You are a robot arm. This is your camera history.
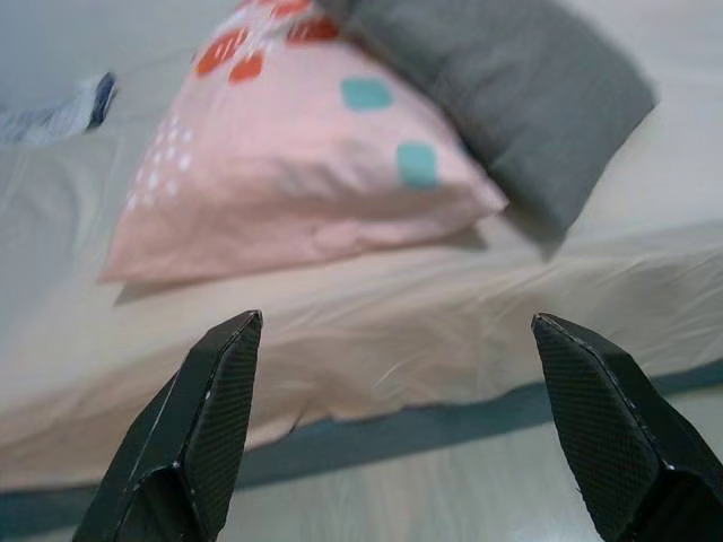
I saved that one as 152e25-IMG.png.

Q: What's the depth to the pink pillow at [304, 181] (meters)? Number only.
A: 0.442
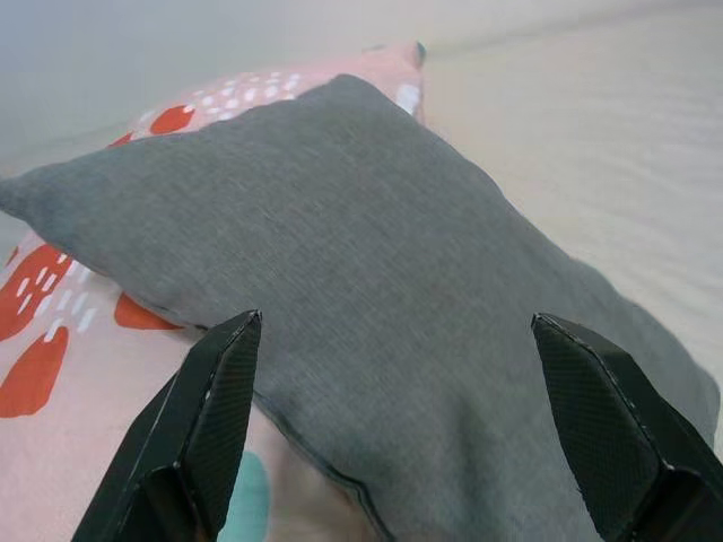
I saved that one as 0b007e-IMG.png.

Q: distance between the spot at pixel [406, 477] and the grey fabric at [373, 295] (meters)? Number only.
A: 0.083
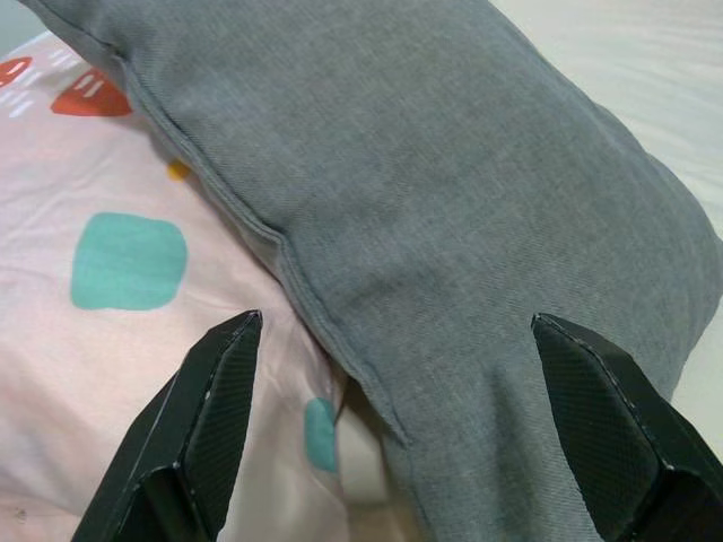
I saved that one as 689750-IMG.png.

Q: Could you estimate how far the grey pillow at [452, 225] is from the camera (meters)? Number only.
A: 0.166
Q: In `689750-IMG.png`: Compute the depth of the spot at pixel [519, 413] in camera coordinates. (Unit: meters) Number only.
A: 0.155
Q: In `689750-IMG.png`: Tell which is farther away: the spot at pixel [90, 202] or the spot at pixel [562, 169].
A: spot at pixel [90, 202]
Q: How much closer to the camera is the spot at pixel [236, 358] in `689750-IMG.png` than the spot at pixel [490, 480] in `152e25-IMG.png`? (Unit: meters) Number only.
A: 0.638
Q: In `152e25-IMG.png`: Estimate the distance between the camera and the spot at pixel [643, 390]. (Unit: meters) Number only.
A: 0.078
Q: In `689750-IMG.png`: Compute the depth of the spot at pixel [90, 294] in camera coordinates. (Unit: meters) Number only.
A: 0.192
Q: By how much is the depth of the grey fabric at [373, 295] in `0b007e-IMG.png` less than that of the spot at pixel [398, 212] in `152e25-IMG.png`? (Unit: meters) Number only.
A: 0.223
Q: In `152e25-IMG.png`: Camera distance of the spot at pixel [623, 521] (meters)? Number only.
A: 0.075
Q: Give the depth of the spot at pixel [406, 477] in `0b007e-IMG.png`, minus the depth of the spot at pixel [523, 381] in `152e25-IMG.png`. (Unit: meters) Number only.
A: -0.366
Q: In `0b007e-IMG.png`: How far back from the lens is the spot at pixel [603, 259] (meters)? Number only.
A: 0.474
